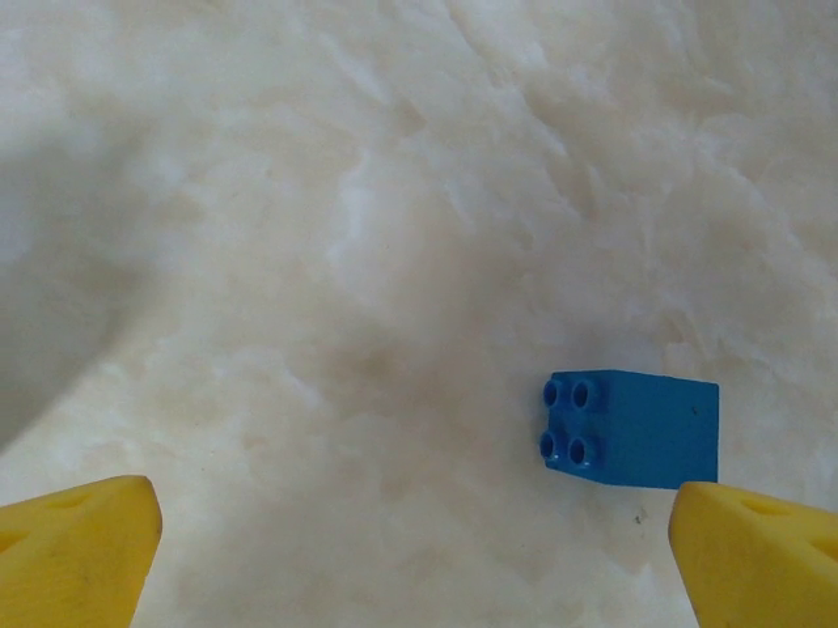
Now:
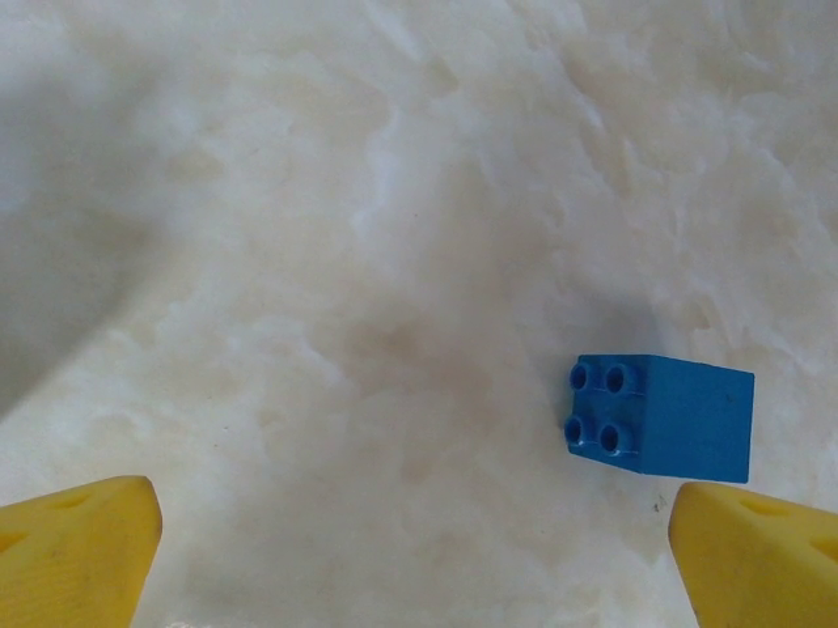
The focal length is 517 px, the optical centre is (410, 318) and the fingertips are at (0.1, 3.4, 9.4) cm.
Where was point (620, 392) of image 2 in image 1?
[585, 407]
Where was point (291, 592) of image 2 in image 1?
[277, 608]
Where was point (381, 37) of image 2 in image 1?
[350, 84]
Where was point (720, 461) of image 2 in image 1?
[688, 470]
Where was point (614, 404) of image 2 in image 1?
[583, 419]
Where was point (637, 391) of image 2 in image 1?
[601, 405]
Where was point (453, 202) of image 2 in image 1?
[423, 232]
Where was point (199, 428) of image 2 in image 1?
[187, 453]
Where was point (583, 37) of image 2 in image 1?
[544, 72]
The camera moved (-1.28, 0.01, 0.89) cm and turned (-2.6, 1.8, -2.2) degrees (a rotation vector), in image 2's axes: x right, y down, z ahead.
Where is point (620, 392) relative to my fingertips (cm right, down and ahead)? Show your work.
Match in image 1: (585, 407)
Lens distortion: small
With the camera's turn undone = (585, 407) rotated by (2.6, -1.8, 2.2) degrees = (563, 388)
Disparity in x = 563 − 620 = -57 px
Pixels from centre = 563 − 410 = 153 px
Depth = (focal length × move right − pixels from centre × move ahead) / disparity = (517 × (-1.28) − 153 × 0.89) / (-57) = (-661.76 − 136.17) / (-57) = -797.93 / (-57) = 14.0 cm
Right of the camera = (x − centre x) × depth / focal length = (620 − 410) × 14.0 / 517 = 5.7 cm
Down from the camera = (y − centre y) × depth / focal length = (392 − 318) × 14.0 / 517 = 2.0 cm
From the fingertips = (right, down, depth) − fingertips = (5.7, 2.0, 14.0) − (0.1, 3.4, 9.4) = (5.6, -1.4, 4.6) cm
Would the fingertips close on that exact spot? no
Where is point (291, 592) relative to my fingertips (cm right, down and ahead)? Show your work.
Match in image 1: (277, 608)
Lens distortion: small
With the camera's turn undone = (277, 608) rotated by (2.6, -1.8, 2.2) degrees = (252, 575)
Disparity in x = 252 − 291 = -39 px
Pixels from centre = 252 − 410 = -158 px
Depth = (focal length × move right − pixels from centre × move ahead) / disparity = (517 × (-1.28) − (-158) × 0.89) / (-39) = (-661.76 − (-140.62)) / (-39) = -521.14 / (-39) = 13.4 cm
Right of the camera = (x − centre x) × depth / focal length = (291 − 410) × 13.4 / 517 = -3.1 cm
Down from the camera = (y − centre y) × depth / focal length = (592 − 318) × 13.4 / 517 = 7.1 cm
From the fingertips = (right, down, depth) − fingertips = (-3.1, 7.1, 13.4) − (0.1, 3.4, 9.4) = (-3.2, 3.7, 4.0) cm
Would the fingertips close on that exact spot? no
